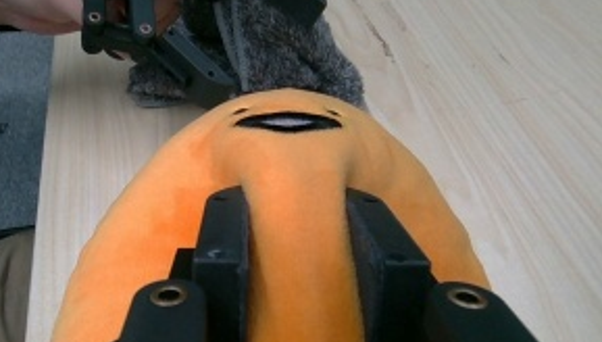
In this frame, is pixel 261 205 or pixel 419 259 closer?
pixel 419 259

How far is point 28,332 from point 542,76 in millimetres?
376

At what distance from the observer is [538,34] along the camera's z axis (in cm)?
38.7

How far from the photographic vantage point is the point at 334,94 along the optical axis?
30.6 centimetres

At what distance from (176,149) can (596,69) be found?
1.115 feet

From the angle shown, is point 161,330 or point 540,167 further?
point 540,167

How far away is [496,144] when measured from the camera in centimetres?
31.0

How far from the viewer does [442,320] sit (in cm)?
6.7

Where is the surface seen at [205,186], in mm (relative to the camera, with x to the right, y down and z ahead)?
(-28, 5, 129)

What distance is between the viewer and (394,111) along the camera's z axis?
1.071 ft

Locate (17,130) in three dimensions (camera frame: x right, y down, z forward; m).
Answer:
(-0.794, -0.116, 1.186)

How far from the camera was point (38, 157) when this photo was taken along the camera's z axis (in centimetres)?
113.1

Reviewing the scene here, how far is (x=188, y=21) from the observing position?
0.320 metres

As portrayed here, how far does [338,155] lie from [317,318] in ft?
0.185

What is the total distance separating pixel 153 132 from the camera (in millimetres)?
306

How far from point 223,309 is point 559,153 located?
29.4cm
